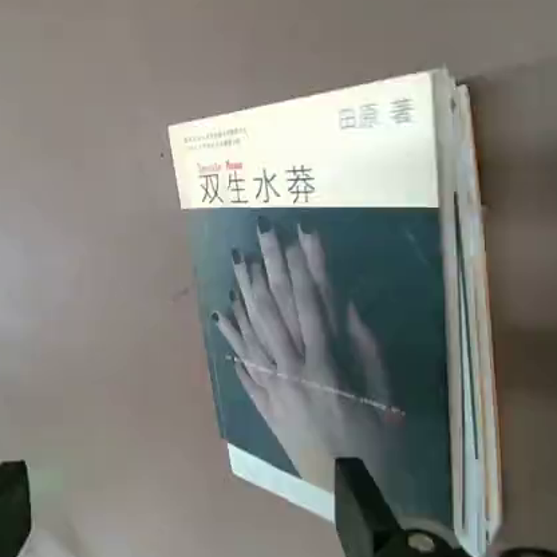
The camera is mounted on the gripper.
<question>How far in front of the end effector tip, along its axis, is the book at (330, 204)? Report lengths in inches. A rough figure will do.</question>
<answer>4 inches</answer>
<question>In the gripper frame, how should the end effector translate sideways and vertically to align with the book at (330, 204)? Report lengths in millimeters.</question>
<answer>Right: 61 millimeters; up: 79 millimeters</answer>
